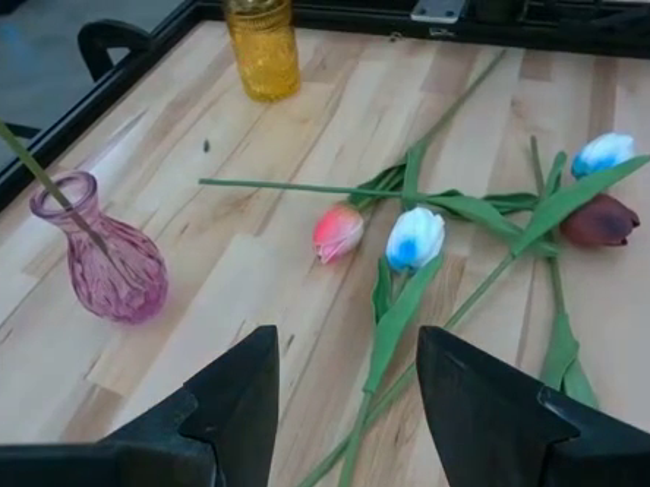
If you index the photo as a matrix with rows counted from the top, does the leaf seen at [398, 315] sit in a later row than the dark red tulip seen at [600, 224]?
Yes

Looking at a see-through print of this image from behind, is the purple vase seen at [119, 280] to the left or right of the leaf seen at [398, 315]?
Right

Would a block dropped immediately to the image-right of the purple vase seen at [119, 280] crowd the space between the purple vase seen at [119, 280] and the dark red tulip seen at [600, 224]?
Yes

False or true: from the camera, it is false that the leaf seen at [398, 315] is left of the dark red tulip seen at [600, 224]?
False

